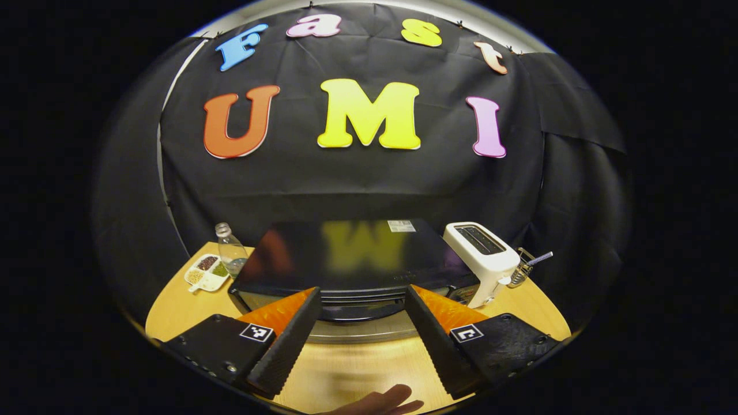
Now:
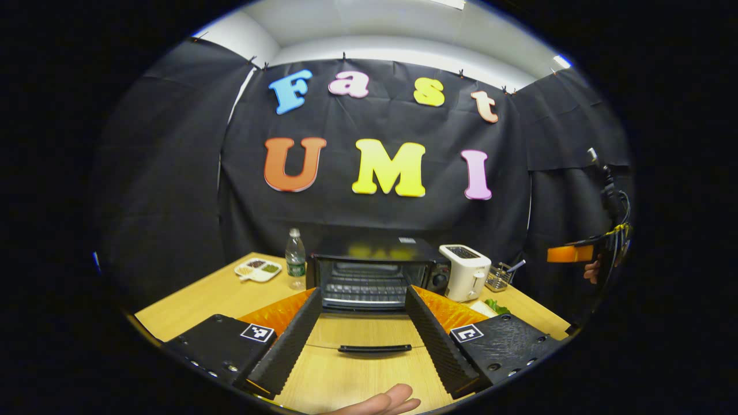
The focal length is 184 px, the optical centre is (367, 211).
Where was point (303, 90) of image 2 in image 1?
[254, 41]
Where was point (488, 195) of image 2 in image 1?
[501, 152]
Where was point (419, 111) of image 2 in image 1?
[409, 50]
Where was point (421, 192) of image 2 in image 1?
[415, 144]
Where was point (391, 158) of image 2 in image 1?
[371, 100]
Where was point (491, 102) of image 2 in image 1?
[498, 55]
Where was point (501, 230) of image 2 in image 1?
[512, 196]
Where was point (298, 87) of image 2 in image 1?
[249, 41]
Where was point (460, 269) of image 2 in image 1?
[484, 273]
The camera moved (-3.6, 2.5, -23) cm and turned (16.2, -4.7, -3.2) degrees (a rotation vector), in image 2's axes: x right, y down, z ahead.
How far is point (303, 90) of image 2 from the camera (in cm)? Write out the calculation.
Match in image 1: (254, 41)
Lens distortion: too large to triangulate
Depth by eye ≈ 75.9 cm
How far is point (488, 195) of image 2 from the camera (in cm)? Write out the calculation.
Match in image 1: (501, 152)
Lens distortion: too large to triangulate
Depth by eye ≈ 81.0 cm
